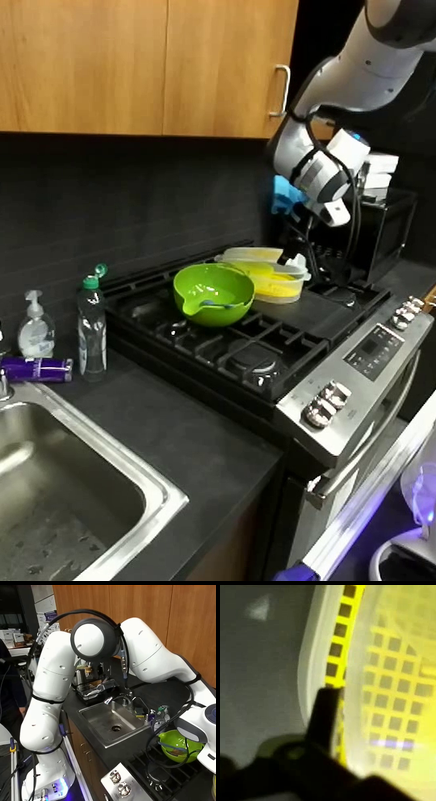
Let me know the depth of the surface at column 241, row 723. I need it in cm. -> 27.4 centimetres.
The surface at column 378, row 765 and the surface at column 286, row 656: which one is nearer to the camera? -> The surface at column 378, row 765.
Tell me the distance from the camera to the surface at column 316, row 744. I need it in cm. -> 12.4 centimetres.
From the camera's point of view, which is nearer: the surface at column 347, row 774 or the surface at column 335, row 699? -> The surface at column 347, row 774.
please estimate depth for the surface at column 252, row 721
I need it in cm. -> 27.5 centimetres.
